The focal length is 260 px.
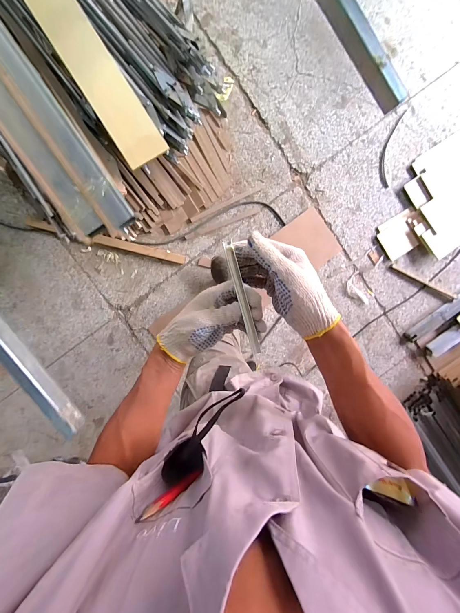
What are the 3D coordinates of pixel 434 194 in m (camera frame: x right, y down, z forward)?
(1.121, -0.616, 1.437)

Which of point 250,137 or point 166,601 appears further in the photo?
point 250,137

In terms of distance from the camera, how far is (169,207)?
1393 millimetres

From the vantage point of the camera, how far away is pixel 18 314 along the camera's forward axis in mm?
1432

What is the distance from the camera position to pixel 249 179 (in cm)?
141.8

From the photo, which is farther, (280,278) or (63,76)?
(63,76)

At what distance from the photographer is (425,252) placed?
1464mm

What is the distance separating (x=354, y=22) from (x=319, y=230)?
3.064 ft

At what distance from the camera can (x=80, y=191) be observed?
21.20 inches

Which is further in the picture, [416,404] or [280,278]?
[416,404]

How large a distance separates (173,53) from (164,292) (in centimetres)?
102.2

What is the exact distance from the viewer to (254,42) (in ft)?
4.472

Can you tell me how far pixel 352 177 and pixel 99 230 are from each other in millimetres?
1422

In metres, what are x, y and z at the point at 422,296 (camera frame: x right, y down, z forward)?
(1.127, -0.061, 1.541)

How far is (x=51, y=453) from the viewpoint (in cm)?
154.2

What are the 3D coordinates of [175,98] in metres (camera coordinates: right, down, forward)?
(-0.204, -0.776, 0.984)

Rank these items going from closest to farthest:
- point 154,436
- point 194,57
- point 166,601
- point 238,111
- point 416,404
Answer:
point 166,601 < point 154,436 < point 194,57 < point 238,111 < point 416,404

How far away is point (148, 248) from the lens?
1413mm

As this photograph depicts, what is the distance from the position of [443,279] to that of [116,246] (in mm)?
1852

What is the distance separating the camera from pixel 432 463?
1.522 m

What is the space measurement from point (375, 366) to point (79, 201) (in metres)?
1.657

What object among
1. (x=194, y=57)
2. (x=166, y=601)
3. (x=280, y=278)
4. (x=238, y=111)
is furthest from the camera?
(x=238, y=111)

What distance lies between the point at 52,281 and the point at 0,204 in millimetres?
463
